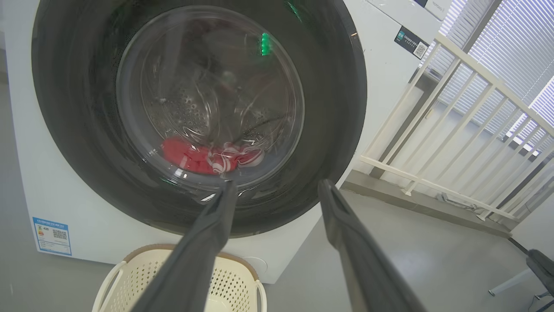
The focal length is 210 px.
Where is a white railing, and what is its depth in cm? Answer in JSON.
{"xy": [478, 173], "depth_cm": 192.2}
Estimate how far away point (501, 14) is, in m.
1.395
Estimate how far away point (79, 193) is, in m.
0.391
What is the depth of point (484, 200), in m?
2.126
